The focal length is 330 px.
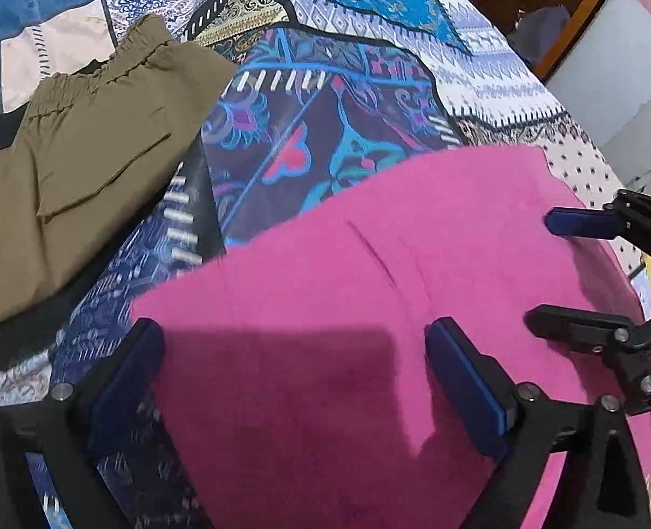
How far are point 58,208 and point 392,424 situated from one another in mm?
236

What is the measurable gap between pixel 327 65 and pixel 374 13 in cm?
11.2

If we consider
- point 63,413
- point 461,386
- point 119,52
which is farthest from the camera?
point 119,52

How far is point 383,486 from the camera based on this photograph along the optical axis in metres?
0.096

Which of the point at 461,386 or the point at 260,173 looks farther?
the point at 260,173

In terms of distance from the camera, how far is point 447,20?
32.9 centimetres

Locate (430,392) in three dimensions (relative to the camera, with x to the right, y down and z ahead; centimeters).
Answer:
(3.9, 4.7, 11.2)

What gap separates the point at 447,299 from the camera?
133mm

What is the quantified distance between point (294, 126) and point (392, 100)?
9.3 cm

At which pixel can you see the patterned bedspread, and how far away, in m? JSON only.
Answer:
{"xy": [293, 17], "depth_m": 0.180}

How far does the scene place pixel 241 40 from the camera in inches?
8.45

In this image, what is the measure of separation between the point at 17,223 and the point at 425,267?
27.5cm

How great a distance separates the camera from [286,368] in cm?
11.2

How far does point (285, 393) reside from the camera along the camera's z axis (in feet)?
0.358

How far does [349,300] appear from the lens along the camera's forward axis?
12.6cm

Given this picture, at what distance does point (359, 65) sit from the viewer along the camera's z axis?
0.689ft

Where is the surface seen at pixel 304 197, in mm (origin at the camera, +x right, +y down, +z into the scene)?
(-11, -35, 171)

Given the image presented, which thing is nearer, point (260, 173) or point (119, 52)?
point (260, 173)
